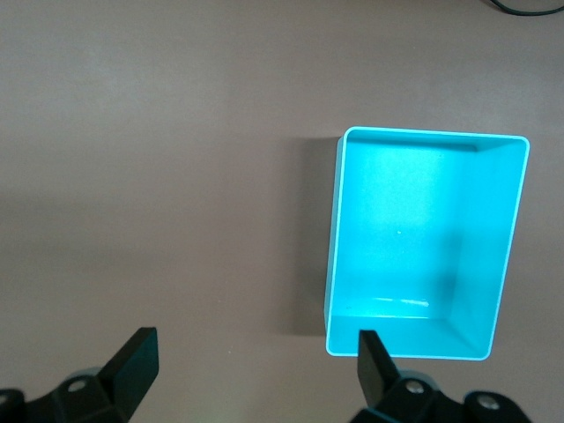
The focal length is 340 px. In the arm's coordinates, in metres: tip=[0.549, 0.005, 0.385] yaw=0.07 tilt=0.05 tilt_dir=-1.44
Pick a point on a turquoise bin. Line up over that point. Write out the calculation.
Turquoise bin: at (337, 231)
Going straight down, the gripper lands at: (274, 209)
Offset right in the picture: about 0.085 m
Offset up in the picture: about -0.015 m
Picture right, in the arm's axes = (cos(yaw), sin(yaw)) = (cos(0.07), sin(0.07)) = (0.998, 0.070)
Picture up, in the arm's axes = (-sin(yaw), cos(yaw)) = (-0.070, 0.998)
Move = offset right * picture right + offset up * picture up = 0.085 * (0.998, 0.070) + (-0.015) * (-0.070, 0.998) = (0.086, -0.009) m
Goal = tip + move = (0.549, 0.005) + (0.086, -0.009) = (0.635, -0.004) m
Length of the move = sqrt(0.086^2 + (-0.009)^2) = 0.086 m
Lined up to begin with (within 0.02 m)? 0.086 >= 0.02, so no
